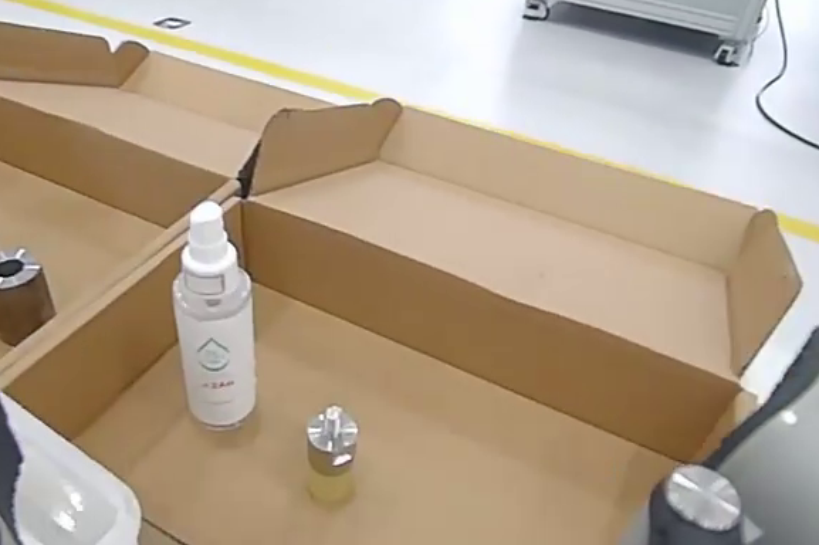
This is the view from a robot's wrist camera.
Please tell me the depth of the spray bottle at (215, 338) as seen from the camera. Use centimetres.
34.6

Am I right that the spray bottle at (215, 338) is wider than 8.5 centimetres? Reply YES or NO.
NO

